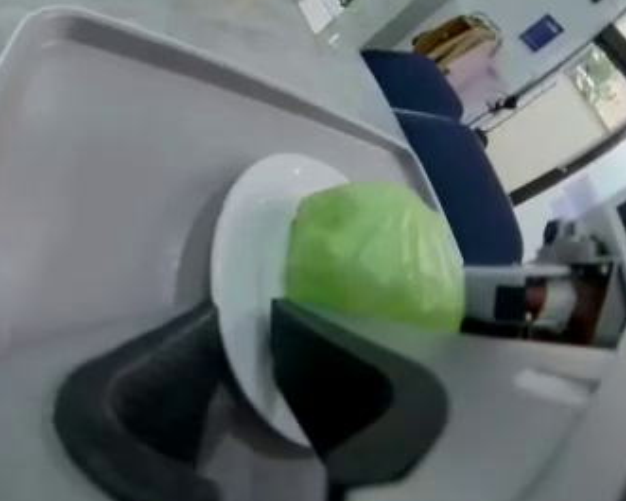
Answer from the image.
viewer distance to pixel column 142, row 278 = 10.3 centimetres
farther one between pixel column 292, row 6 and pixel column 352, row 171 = pixel column 292, row 6
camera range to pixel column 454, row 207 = 46.0 centimetres
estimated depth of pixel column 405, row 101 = 81.6 centimetres
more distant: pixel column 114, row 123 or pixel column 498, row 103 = pixel column 498, row 103
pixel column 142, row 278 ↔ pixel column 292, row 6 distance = 48.7 centimetres
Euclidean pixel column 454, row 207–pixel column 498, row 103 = 310.7 centimetres
